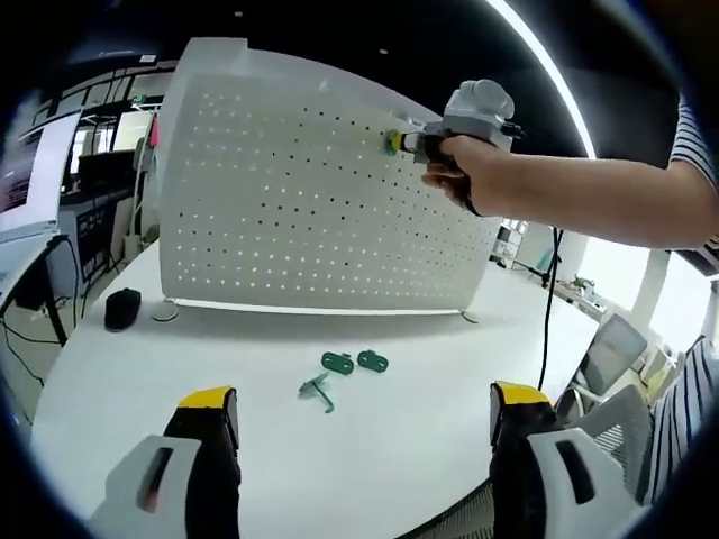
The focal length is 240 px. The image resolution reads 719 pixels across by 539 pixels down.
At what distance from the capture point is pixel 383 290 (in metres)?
0.469

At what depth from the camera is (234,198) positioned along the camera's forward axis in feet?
0.966

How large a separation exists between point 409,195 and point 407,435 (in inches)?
14.69

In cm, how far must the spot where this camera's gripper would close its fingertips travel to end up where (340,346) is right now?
24.2

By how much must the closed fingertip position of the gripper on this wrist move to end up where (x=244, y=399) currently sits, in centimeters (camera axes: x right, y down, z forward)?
(-12.7, 8.4, 9.0)

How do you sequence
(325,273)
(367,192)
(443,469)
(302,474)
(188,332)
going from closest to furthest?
1. (302,474)
2. (443,469)
3. (188,332)
4. (367,192)
5. (325,273)

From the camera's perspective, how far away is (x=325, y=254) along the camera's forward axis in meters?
0.390

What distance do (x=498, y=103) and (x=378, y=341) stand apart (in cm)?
38.4

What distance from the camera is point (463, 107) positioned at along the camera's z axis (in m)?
0.190

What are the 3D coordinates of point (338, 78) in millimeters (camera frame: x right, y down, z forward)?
(-276, -2406, 2116)

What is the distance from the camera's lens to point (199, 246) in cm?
29.9

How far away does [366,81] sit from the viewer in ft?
7.366

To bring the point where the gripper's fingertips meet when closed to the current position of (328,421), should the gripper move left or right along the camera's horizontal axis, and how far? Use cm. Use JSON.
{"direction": "left", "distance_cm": 3.3}

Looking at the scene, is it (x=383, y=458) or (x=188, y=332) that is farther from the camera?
(x=188, y=332)

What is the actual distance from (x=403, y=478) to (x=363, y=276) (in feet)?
1.105

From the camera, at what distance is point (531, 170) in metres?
0.148

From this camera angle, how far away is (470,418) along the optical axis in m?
0.261

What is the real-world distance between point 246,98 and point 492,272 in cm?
155.0

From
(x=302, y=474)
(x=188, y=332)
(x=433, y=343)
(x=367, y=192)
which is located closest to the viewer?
(x=302, y=474)

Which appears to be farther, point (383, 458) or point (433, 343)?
point (433, 343)

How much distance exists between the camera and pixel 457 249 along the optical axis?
50.8 centimetres

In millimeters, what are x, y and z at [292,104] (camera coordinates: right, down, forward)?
(-99, -248, 267)

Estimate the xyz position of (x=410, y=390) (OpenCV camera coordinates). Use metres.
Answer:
(0.068, 0.157, 0.301)

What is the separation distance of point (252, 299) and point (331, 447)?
26.9cm

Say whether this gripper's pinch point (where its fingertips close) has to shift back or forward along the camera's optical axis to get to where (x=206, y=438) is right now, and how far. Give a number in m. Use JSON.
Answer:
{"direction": "back", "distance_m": 0.070}

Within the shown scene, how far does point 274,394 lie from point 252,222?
0.785ft

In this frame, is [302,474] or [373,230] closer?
[302,474]
